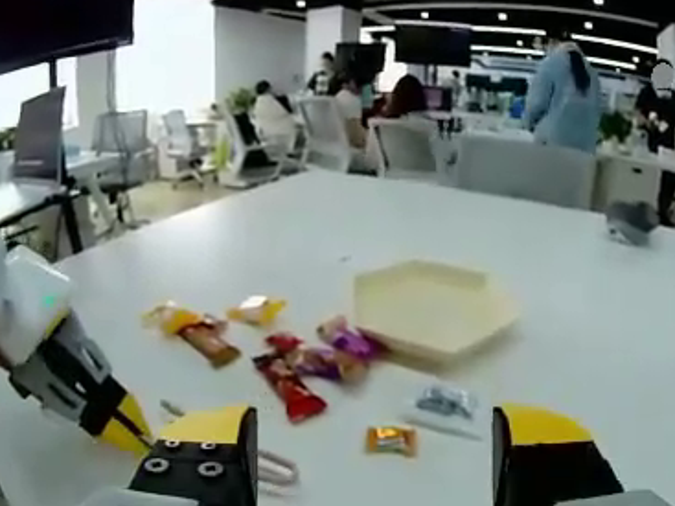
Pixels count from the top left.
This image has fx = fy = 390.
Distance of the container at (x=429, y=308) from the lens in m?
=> 0.499
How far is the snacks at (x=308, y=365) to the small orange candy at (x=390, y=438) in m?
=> 0.121
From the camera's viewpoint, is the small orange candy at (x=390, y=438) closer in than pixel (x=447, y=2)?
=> yes
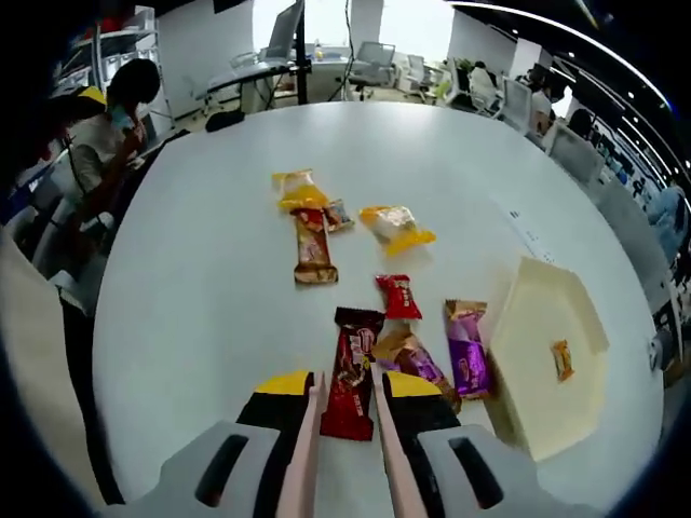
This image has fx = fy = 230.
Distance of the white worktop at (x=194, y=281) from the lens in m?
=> 0.182
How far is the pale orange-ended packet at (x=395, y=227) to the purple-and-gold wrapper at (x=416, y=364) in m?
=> 0.119
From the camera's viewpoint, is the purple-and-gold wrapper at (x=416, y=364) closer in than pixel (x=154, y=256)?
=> yes
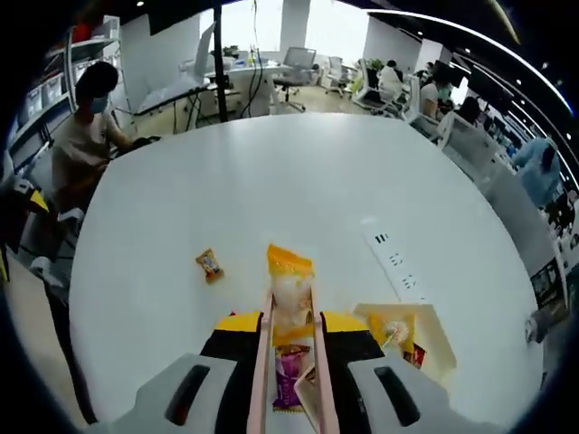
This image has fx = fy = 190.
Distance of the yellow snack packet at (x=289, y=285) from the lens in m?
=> 0.131
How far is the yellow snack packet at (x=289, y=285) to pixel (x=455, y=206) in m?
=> 0.493
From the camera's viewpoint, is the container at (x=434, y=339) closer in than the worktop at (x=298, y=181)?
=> yes
